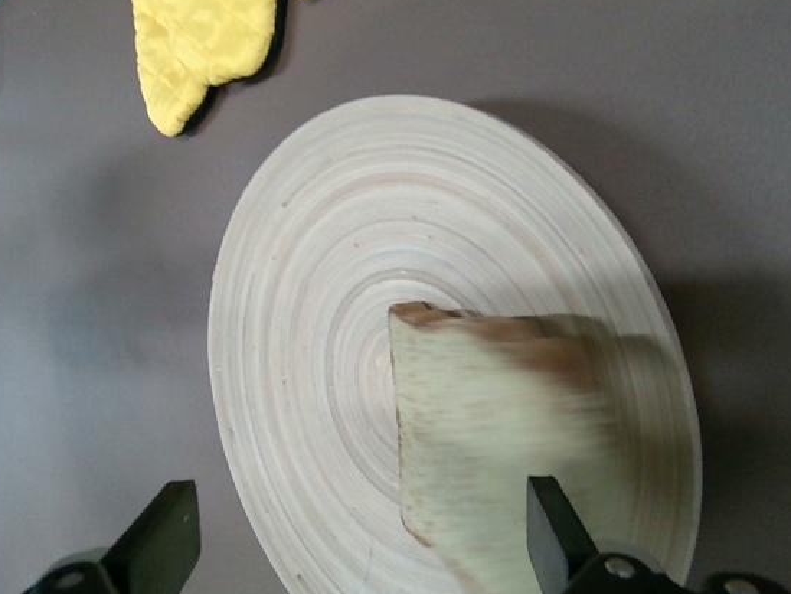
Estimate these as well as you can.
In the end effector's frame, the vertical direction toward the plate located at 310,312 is up.
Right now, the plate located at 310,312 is 189 mm from the gripper tips.
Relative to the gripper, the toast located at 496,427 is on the right.
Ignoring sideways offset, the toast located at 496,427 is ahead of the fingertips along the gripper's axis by 69 mm.
